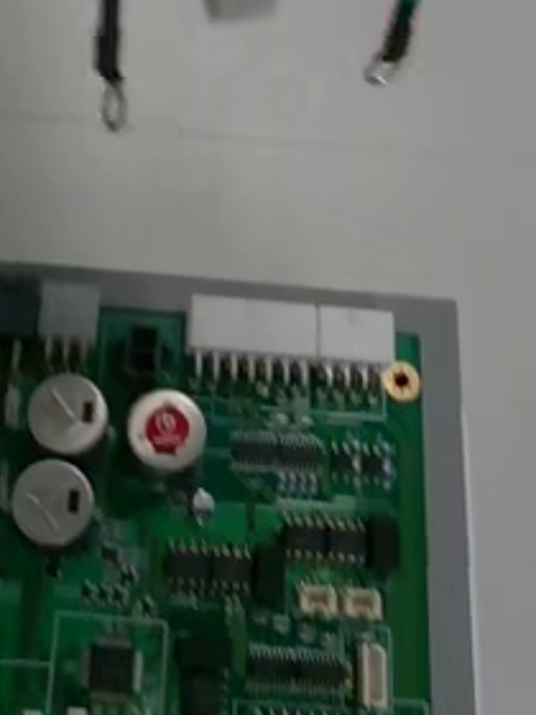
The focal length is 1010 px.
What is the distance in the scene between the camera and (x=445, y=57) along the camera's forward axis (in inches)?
18.40

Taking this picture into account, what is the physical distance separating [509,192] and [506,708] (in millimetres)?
208

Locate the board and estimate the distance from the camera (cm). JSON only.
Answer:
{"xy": [62, 626], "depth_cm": 22.7}

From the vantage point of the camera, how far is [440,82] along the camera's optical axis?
18.23 inches

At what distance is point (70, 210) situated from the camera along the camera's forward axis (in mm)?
412

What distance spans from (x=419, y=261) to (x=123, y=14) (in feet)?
0.57

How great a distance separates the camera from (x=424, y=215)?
0.44 metres

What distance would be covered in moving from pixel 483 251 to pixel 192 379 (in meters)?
0.23

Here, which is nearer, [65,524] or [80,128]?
[65,524]

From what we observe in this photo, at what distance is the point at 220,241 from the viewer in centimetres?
42.0

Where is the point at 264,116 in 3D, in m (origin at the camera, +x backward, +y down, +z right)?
(-0.442, -0.107, -0.002)

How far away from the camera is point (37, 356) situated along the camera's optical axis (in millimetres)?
237

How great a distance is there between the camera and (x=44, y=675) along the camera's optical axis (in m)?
0.22

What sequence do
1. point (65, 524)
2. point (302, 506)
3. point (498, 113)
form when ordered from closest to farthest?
point (65, 524), point (302, 506), point (498, 113)

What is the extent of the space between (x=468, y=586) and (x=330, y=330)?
0.07m

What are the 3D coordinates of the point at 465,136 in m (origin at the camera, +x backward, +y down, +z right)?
(-0.456, -0.099, 0.088)

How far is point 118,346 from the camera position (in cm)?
24.2

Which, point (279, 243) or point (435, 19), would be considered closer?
point (279, 243)
